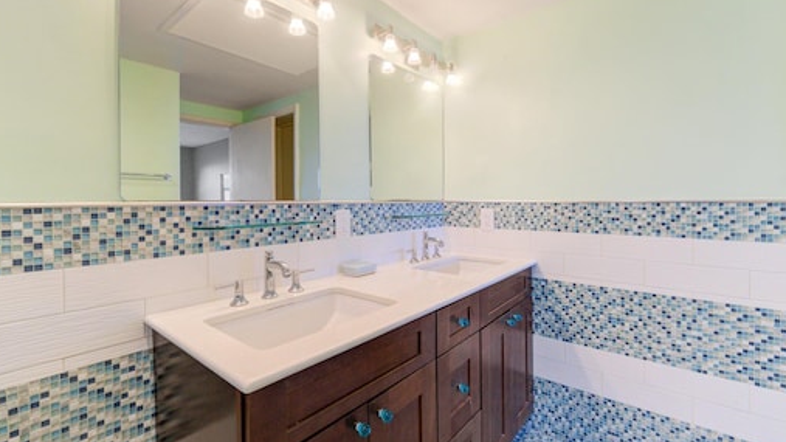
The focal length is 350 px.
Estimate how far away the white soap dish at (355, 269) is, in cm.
158.0
